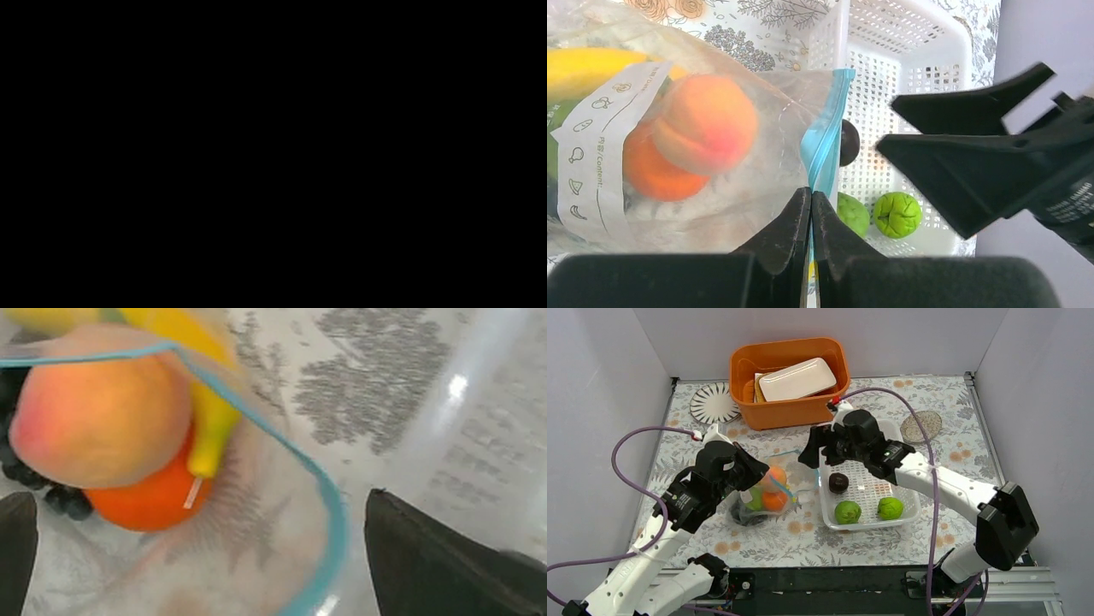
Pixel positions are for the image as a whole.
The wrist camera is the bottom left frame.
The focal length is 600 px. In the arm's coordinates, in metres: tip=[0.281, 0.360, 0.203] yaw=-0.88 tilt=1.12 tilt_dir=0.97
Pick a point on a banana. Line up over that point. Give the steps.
Banana: at (129, 311)
Where the gripper would land: (384, 521)
Error right in the picture ≈ -0.113 m
Error up in the picture ≈ 0.111 m
Picture right, in the arm's axes = (cos(yaw), sin(yaw)) = (cos(-0.88), sin(-0.88)) = (0.637, -0.771)
Picture up, in the arm's axes = (-sin(yaw), cos(yaw)) = (0.771, 0.637)
Move = error right · picture right + error up · picture up = -0.113 · (0.637, -0.771) + 0.111 · (0.771, 0.637) = (0.014, 0.158) m
New position = tip + move = (0.281, 0.360) + (0.014, 0.158) = (0.295, 0.518) m
Distance to move = √(0.014² + 0.158²) = 0.159 m
Lined up before the move (within 0.02 m)? 0.159 ≥ 0.02, so no
